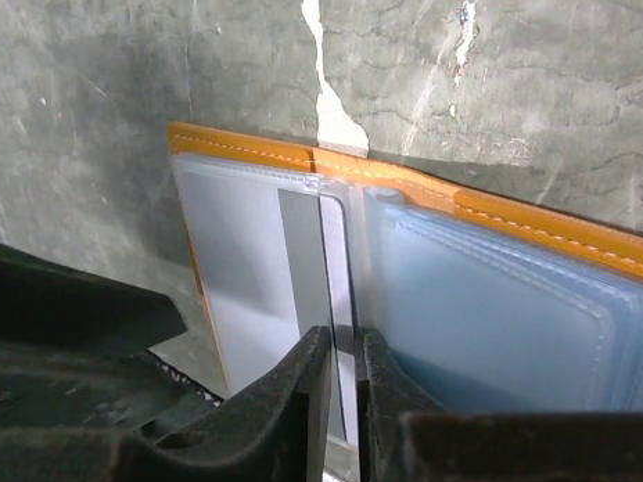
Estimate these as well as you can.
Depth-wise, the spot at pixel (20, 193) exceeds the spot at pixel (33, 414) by 0.151 meters.
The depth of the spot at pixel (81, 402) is 0.146 meters.
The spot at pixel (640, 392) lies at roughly 0.091 meters from the camera.
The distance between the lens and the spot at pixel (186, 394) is 0.258 meters.
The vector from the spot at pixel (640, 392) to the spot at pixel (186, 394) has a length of 0.211 meters.
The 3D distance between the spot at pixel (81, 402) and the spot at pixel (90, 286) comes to 0.036 meters.
